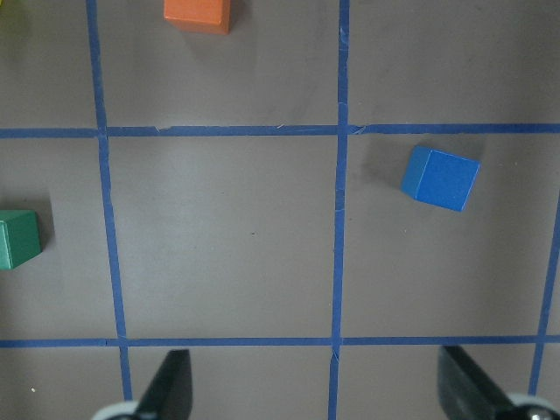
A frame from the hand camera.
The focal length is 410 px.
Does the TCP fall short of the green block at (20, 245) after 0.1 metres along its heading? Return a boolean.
true
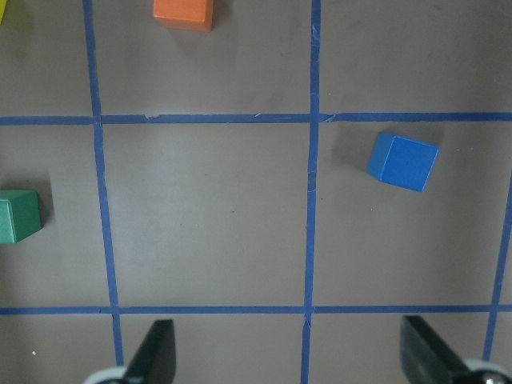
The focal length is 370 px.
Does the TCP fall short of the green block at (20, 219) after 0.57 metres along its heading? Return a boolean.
false
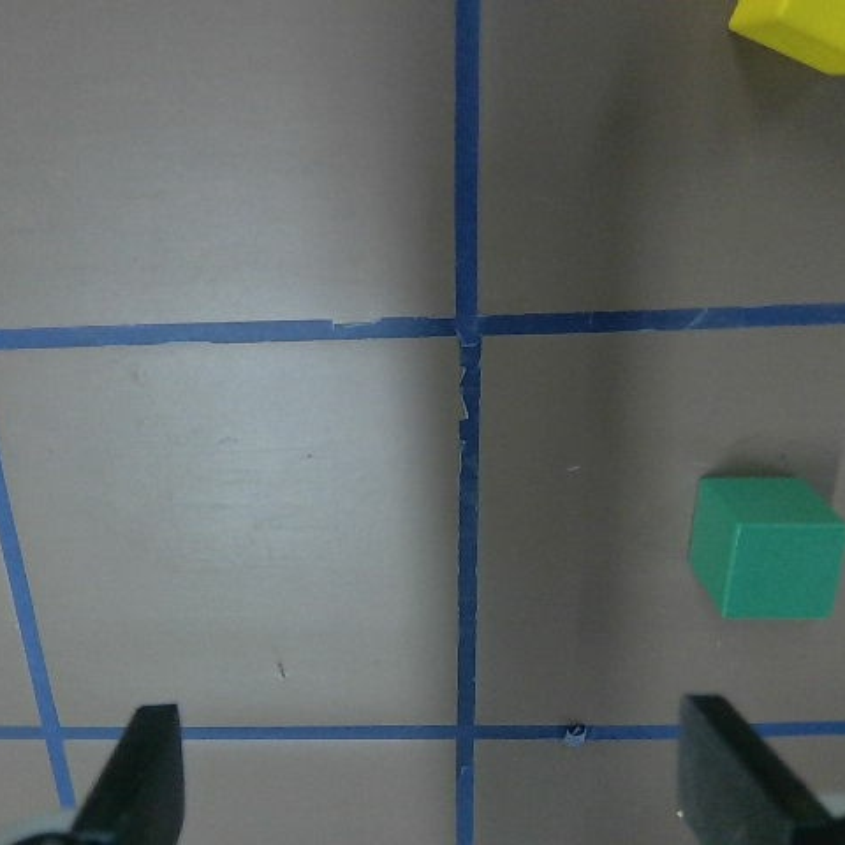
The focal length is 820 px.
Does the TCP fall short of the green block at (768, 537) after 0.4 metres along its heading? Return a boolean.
false
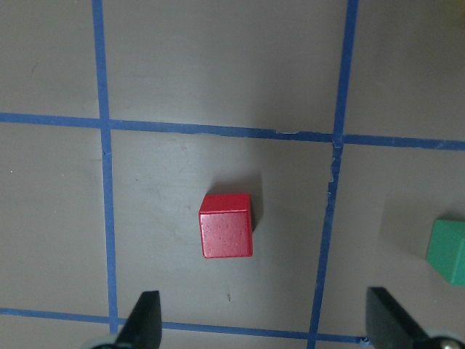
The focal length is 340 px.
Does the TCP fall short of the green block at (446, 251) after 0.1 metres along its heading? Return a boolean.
true
